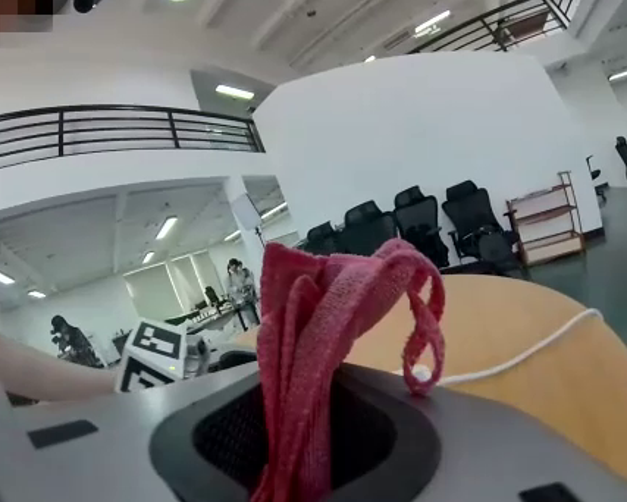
Distance of pixel (501, 232) from the lens, in m? Round it. Number only.
1.6
how far away is pixel (341, 162) from pixel (188, 113)
[m] Round it. Number only.
2.4
the camera and pixel (119, 160) more than 1 metre apart? (yes/no)
Yes
Estimate the real-world distance between pixel (430, 247) and pixel (501, 232). [m] Round it. Number only.
0.6
Need depth of pixel (188, 113) from the camera. [m] Round it. Number only.
2.7
Is the distance from the camera to pixel (448, 146) greater than the distance to pixel (341, 162)? (yes/no)
No
